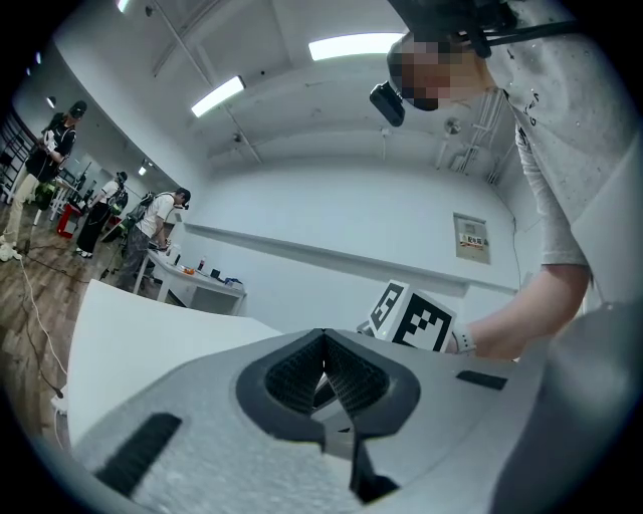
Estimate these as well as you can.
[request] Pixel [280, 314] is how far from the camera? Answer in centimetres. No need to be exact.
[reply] Estimated at 163 cm.
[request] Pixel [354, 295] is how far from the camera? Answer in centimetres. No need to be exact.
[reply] Estimated at 154 cm.
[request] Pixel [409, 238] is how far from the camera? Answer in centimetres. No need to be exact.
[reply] Estimated at 149 cm.
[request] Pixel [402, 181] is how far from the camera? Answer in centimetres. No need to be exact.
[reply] Estimated at 181 cm.
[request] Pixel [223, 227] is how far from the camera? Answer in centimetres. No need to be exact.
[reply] Estimated at 229 cm.
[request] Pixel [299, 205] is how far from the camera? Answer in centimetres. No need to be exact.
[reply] Estimated at 203 cm.
